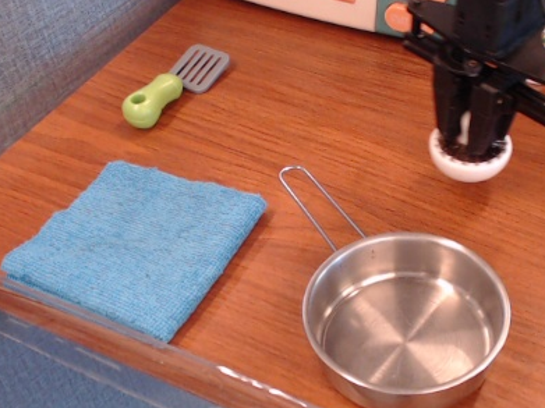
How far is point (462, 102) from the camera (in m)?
0.46
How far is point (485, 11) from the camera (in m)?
0.40
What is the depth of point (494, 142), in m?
0.47
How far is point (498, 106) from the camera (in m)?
0.43
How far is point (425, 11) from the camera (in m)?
0.45
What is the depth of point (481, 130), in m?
0.44
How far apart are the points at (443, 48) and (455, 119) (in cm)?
4.2
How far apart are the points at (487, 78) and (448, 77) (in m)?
0.02
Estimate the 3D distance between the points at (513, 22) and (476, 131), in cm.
6.2
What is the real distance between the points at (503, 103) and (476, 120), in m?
0.02
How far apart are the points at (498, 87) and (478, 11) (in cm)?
3.9
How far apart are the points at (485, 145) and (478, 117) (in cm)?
1.8
